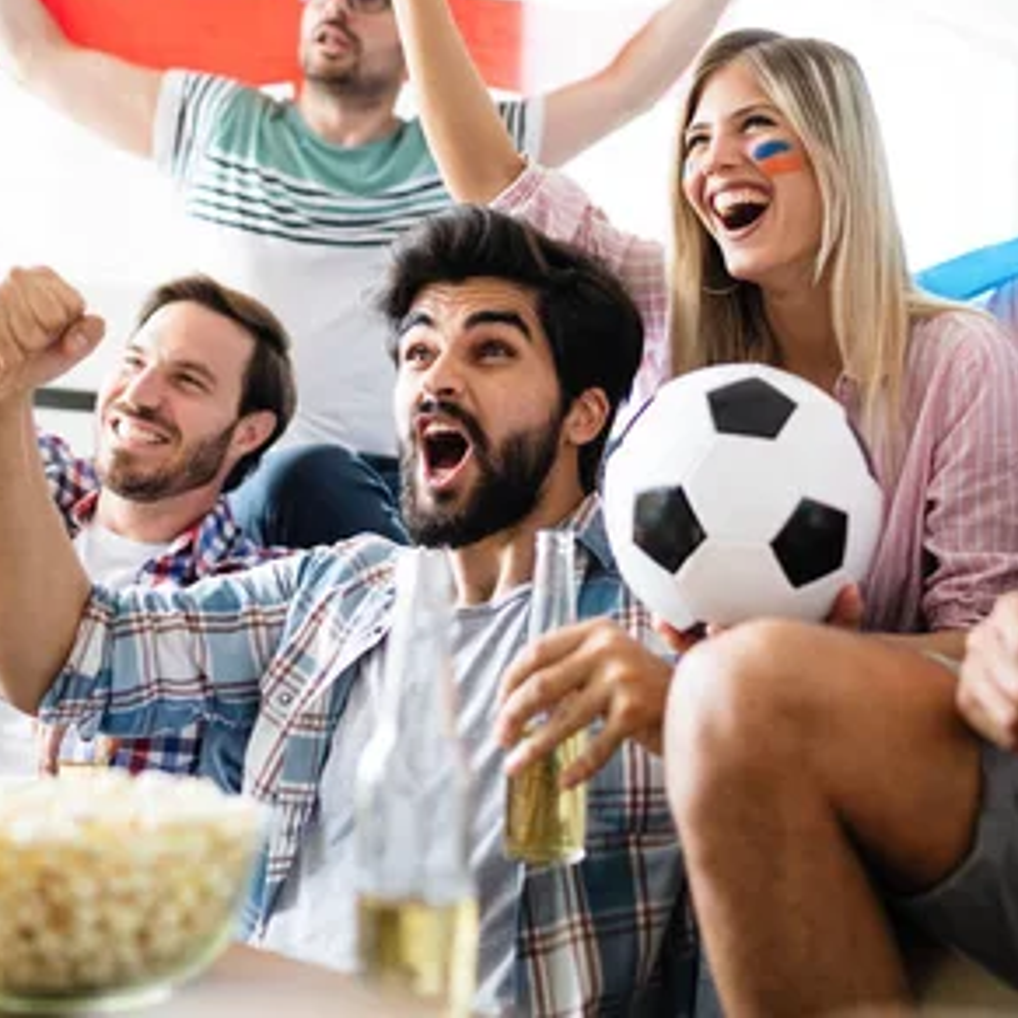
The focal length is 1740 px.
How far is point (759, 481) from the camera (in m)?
1.572
